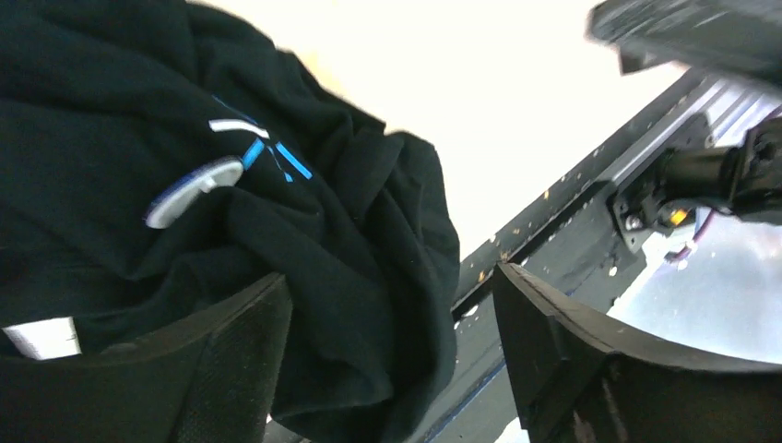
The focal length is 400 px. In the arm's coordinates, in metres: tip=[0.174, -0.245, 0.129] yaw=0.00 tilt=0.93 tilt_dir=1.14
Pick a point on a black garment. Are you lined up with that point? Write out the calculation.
Black garment: pixel (369, 221)
Spot straight below the gripper: (350, 257)
Error right in the picture ~ 0.017 m
Error up in the picture ~ 0.016 m
Picture right, in the arm's axes = (cos(yaw), sin(yaw)) = (cos(0.00), sin(0.00)) = (1.000, 0.000)
Picture up, in the arm's axes = (-sin(yaw), cos(yaw)) = (0.000, 1.000)
Move = error right * picture right + error up * picture up = 0.017 * (1.000, 0.000) + 0.016 * (0.000, 1.000) = (0.017, 0.016) m
New position = tip + move = (0.174, -0.245) + (0.017, 0.016) = (0.191, -0.229) m
Distance to move = sqrt(0.017**2 + 0.016**2) = 0.023 m
Lined up (within 0.02 m)? 0.023 >= 0.02, so no
